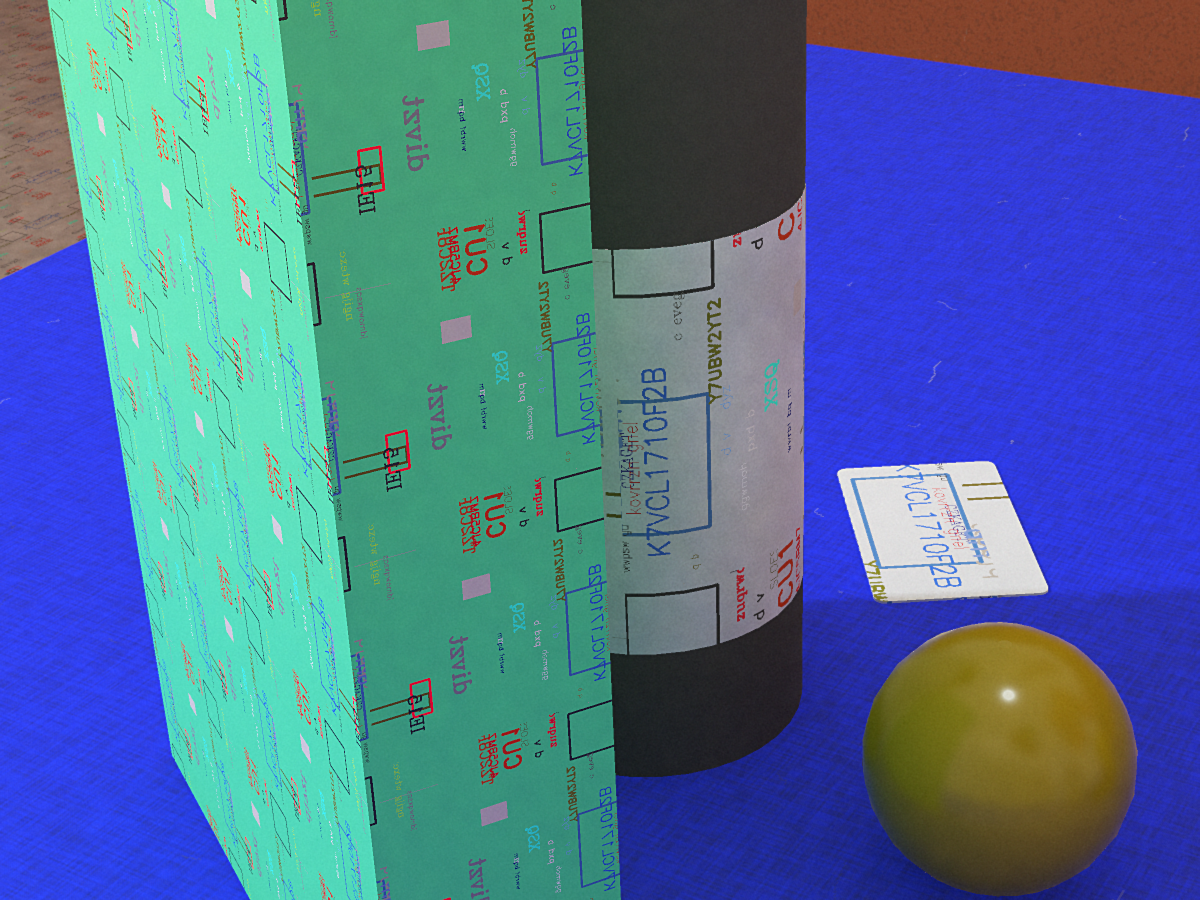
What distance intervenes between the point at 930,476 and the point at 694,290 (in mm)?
230

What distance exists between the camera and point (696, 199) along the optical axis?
1.634ft

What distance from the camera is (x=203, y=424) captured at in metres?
0.447

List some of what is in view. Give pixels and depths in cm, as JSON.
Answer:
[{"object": "ball", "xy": [999, 759], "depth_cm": 48.7}]

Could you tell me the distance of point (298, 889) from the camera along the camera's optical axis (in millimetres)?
475

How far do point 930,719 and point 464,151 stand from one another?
0.211 metres

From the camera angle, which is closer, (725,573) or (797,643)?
(725,573)

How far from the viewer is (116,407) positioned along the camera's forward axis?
53.7 centimetres

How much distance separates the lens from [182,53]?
0.386 metres

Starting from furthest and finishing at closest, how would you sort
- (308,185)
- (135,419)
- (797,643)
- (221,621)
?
(797,643) → (135,419) → (221,621) → (308,185)

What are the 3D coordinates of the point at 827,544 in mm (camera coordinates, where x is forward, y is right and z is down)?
(680, 73, 31)

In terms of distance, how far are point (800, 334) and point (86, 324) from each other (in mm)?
408

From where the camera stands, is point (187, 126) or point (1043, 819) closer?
point (187, 126)

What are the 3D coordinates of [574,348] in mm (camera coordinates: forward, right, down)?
(376, -5, -18)

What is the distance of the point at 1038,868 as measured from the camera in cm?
49.6

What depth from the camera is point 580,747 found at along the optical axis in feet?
1.361

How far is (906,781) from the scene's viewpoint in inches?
19.64

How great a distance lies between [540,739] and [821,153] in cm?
63.5
